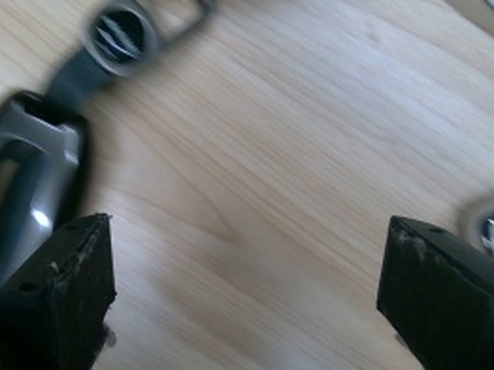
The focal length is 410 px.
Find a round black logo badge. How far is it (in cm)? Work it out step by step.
Location: (119, 36)
Endpoints: (95, 37), (144, 37)
Span in pixels = 144 - 95 = 49 px
Physical span: about 1.4 cm
Depth = focal length * physical span / span in pixels = 410 * 1.4 / 49 = 11.7 cm
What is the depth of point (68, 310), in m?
0.07
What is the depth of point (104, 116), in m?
0.14
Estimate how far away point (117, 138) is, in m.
0.14
